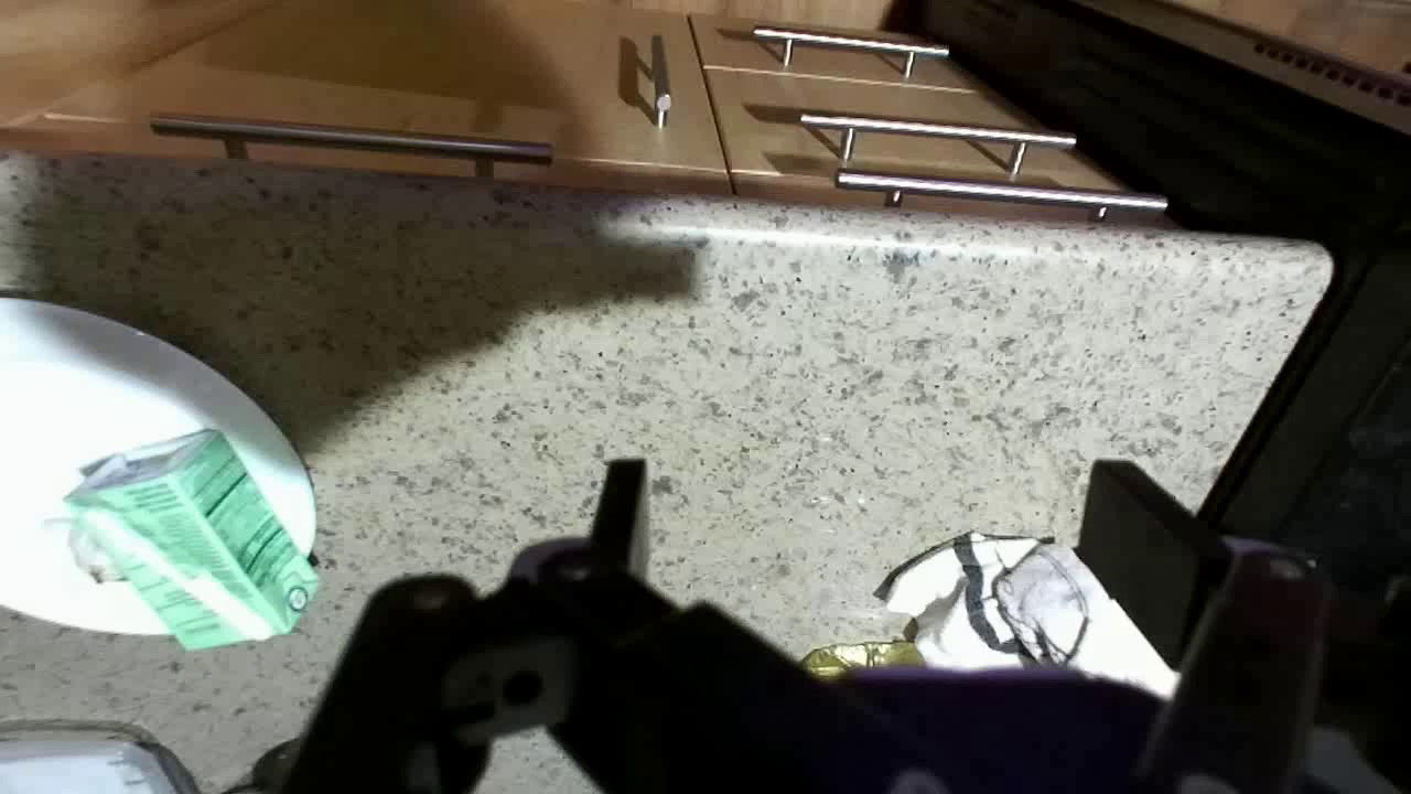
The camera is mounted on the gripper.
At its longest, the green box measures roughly 11.6 cm.
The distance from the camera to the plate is 39.8 cm.
